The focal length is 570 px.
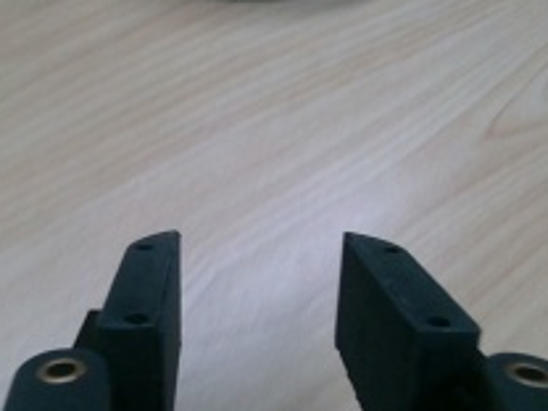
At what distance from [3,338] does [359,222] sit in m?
0.104

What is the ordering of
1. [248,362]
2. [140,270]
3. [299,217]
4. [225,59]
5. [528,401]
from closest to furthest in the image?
1. [528,401]
2. [140,270]
3. [248,362]
4. [299,217]
5. [225,59]

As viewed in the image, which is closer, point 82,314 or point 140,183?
point 82,314

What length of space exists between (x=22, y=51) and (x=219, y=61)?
75mm

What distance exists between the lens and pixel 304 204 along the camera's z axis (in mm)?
175

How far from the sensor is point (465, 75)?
22.2 centimetres

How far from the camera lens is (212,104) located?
20.0cm

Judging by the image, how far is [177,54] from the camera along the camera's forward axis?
21.7cm

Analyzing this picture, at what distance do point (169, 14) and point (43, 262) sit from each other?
123 mm

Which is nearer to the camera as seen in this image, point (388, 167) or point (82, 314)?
point (82, 314)

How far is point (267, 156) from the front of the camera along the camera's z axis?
187mm

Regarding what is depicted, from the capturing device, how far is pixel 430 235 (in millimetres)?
173

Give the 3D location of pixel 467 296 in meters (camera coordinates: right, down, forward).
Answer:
(0.052, 0.025, 0.160)

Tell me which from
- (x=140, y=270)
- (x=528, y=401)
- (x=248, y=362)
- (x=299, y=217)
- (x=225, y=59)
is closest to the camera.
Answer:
(x=528, y=401)

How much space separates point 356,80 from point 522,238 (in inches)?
3.15

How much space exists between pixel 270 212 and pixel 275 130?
3.5 cm

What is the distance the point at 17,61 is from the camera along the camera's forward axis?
206mm

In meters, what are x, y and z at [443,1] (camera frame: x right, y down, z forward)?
(0.069, -0.084, 0.253)

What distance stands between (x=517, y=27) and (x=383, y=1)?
5.3cm

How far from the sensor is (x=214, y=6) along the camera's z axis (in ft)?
0.779

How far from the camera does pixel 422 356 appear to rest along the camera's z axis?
0.075 metres

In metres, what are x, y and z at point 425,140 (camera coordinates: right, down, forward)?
(0.049, -0.021, 0.198)
